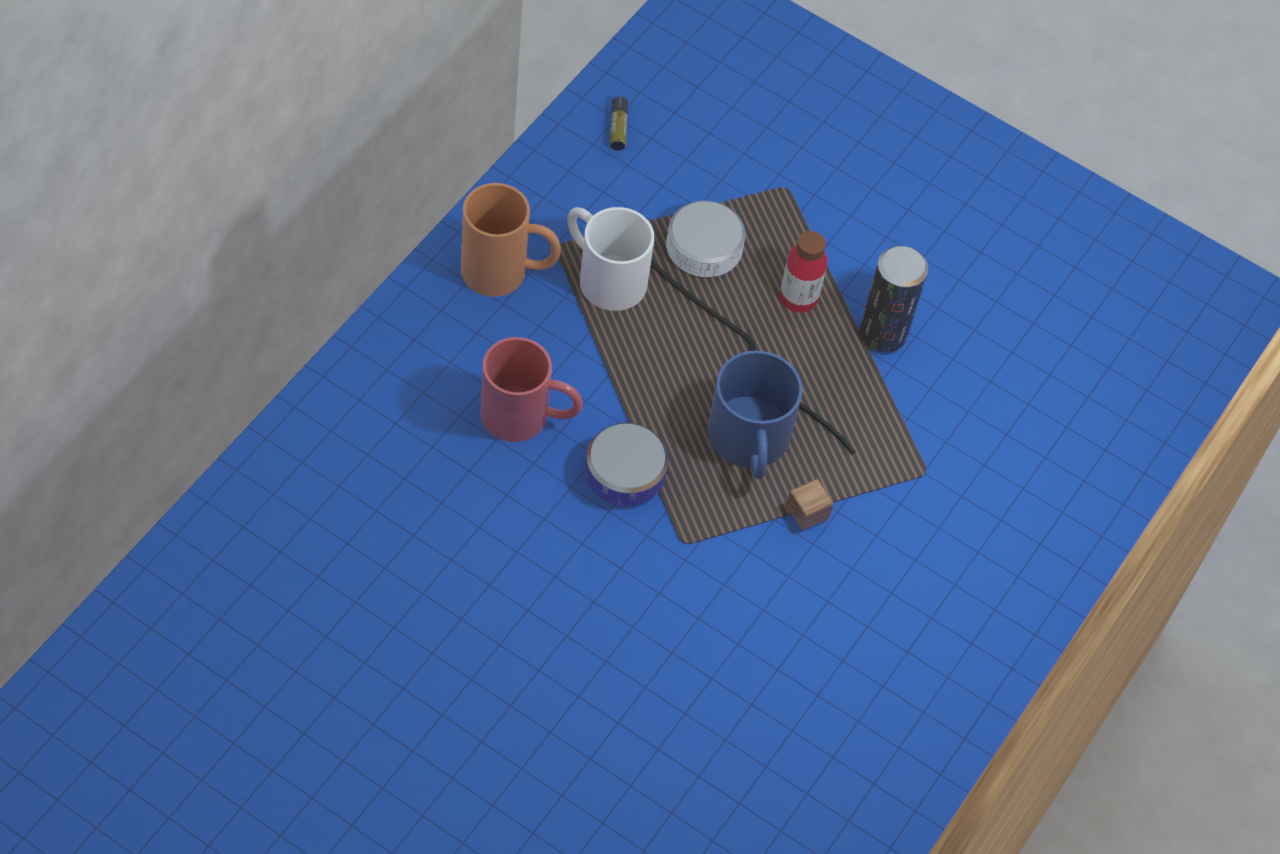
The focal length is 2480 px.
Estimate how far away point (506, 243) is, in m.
2.62
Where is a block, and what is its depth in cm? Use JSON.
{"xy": [809, 504], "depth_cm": 255.4}
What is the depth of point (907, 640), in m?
2.52
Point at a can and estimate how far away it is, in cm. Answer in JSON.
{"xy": [626, 464], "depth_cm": 255.9}
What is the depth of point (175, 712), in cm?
241.3
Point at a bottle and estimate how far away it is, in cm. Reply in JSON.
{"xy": [804, 273], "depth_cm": 265.9}
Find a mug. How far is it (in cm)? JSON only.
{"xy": [613, 256], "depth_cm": 273.4}
